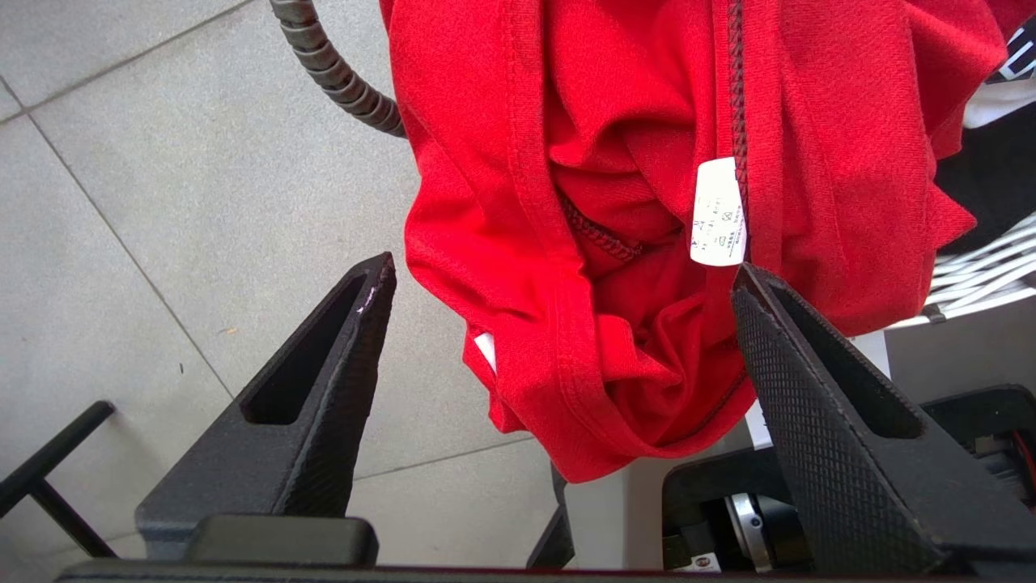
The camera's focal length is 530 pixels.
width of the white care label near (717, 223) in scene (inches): 0.5
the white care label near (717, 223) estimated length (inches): 1.1
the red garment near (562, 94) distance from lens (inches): 5.4
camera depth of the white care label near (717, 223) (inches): 5.5
